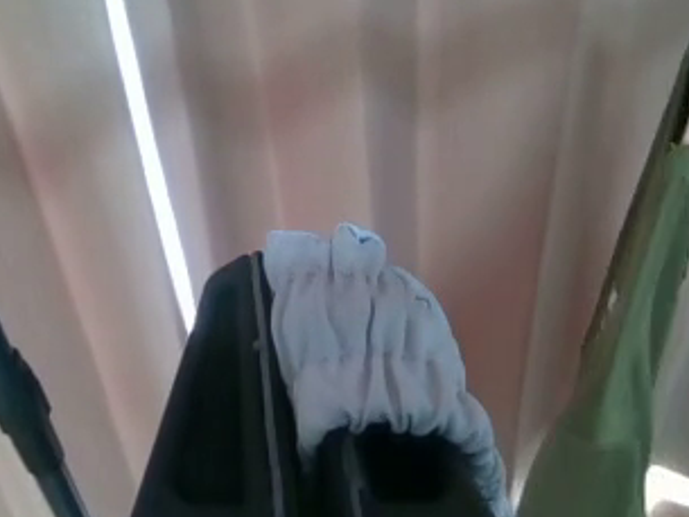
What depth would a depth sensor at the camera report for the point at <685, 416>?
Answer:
approx. 917 mm
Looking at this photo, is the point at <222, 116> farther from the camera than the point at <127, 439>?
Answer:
no
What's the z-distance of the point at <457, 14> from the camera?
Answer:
approx. 530 mm
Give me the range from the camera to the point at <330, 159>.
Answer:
approx. 577 mm
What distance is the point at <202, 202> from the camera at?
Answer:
approx. 569 mm
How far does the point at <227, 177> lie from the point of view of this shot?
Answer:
approx. 564 mm
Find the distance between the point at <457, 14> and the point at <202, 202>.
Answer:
approx. 227 mm
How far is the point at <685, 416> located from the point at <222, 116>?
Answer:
approx. 687 mm
